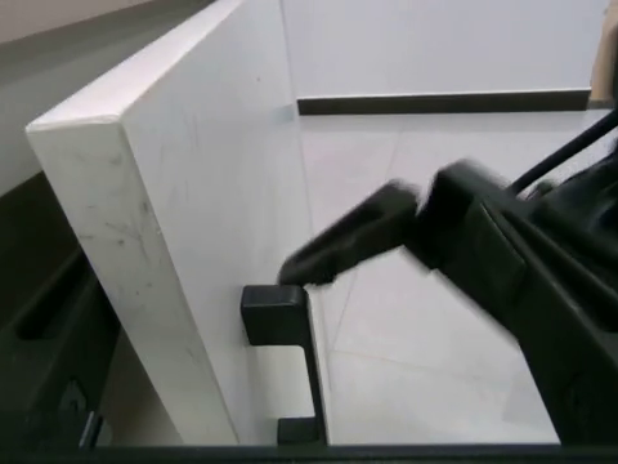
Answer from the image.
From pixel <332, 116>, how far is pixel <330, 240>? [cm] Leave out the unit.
166.5
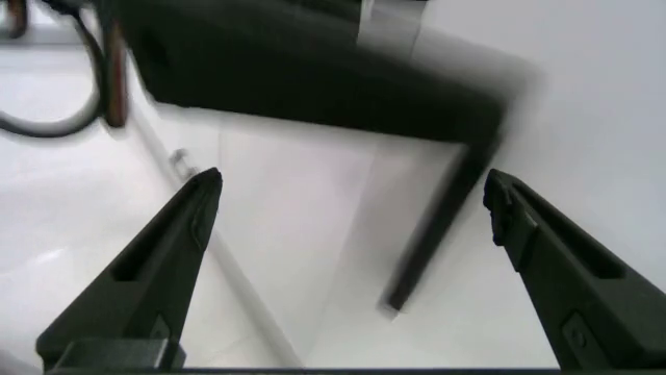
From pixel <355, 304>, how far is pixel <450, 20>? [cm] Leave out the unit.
31.0
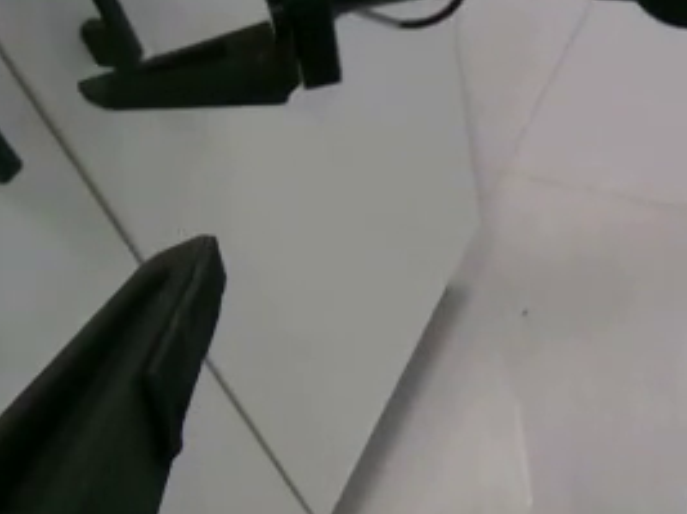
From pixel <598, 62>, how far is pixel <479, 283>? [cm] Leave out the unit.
40.9
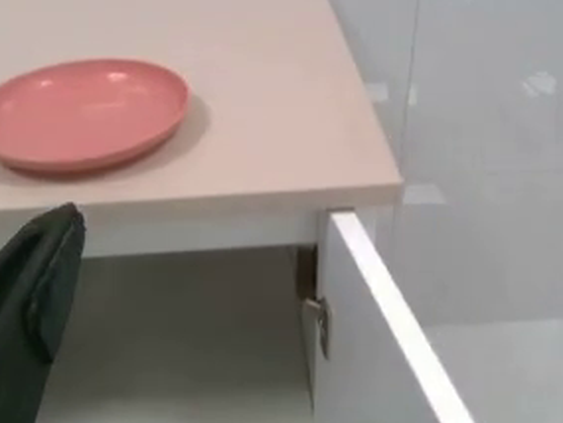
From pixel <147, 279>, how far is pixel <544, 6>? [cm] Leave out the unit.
71.9
